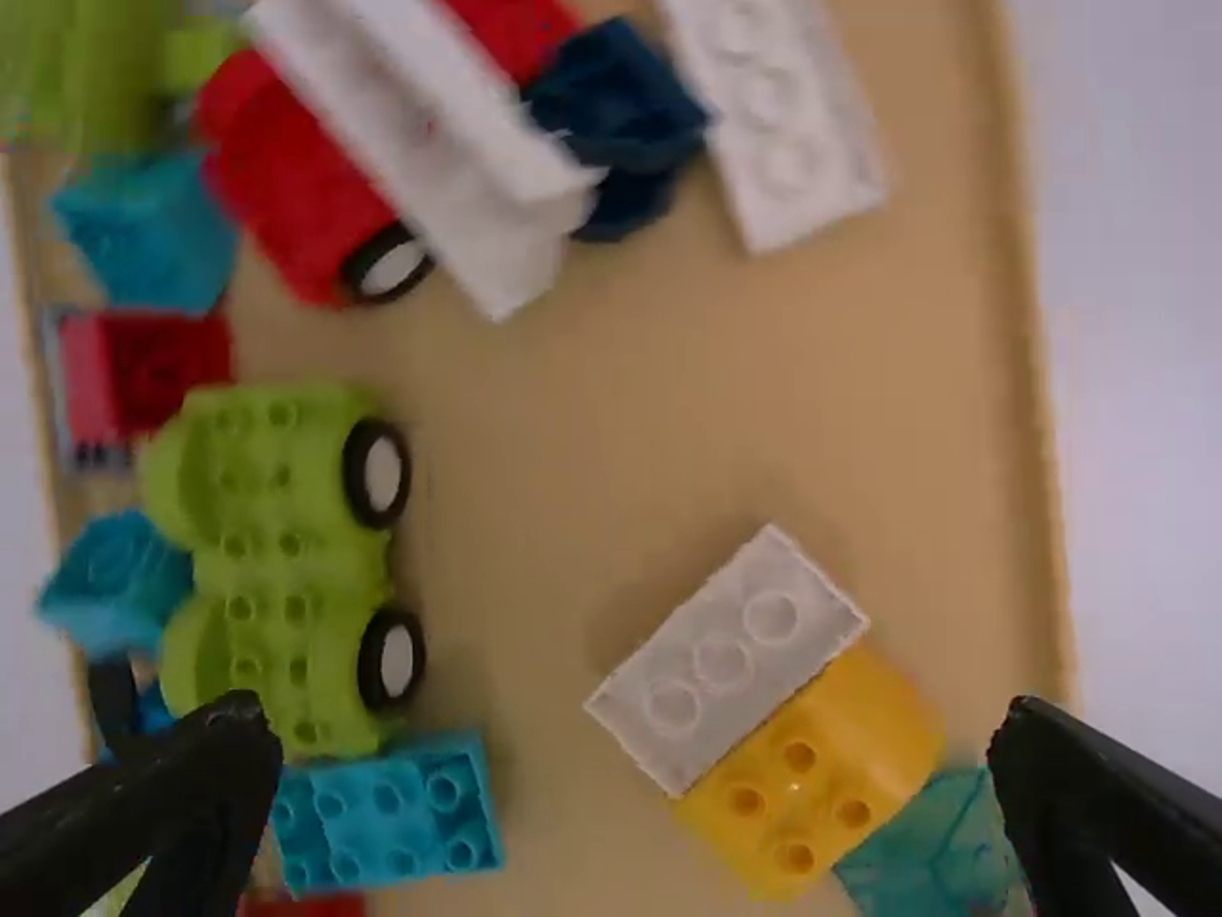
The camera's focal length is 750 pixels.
teleop here, will the yellow block at pixel 842,755 fit between the pads at 0.02m open? Answer yes or no.
Answer: no
What gripper opening do I need for the white block at pixel 760,629? Roughly is fine.
Answer: 0.03m
Is the red block at pixel 134,363 or is the yellow block at pixel 842,755 the farther one from the camera?
Answer: the red block
how long is the white block at pixel 760,629
Roughly is fine.
Answer: 0.06m
Report the point-to-point distance between the red block at pixel 134,363 and the white block at pixel 760,629. Roughly is fine.
Answer: 0.17m
